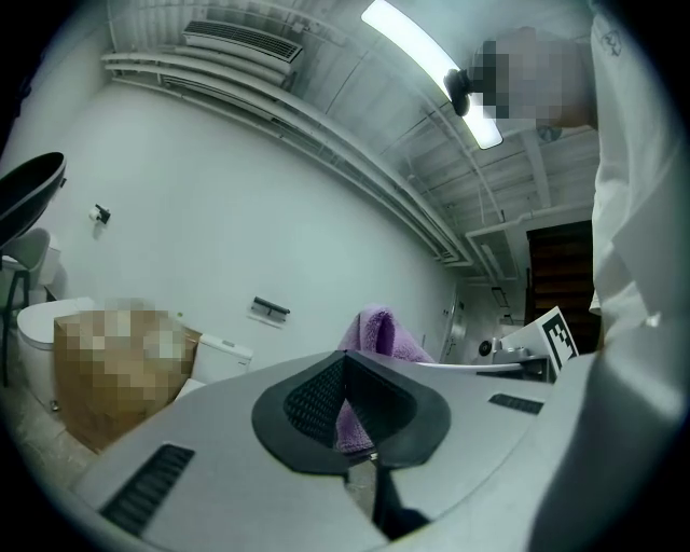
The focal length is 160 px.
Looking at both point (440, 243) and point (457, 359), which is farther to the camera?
point (457, 359)

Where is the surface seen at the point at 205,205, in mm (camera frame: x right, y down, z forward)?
(-1101, -564, 993)

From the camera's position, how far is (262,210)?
121.6cm

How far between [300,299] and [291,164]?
1.278 meters

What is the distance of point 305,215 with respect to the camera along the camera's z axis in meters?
1.395

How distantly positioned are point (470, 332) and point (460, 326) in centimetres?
56.0

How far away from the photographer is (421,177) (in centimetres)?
161.8

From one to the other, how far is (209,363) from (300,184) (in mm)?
1595

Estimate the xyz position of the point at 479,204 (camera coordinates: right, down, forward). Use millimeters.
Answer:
(1614, -876, 1548)

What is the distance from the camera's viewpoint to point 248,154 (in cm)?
115.0

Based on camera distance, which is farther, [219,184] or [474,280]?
[474,280]

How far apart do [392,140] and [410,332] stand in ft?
7.328

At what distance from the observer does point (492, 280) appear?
7.965 feet

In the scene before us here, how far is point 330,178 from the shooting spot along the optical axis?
1.538 meters

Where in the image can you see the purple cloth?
[377,330]

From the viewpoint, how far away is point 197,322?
0.941m

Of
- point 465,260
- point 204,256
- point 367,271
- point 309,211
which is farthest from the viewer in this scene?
point 465,260

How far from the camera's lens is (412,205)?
167.3cm
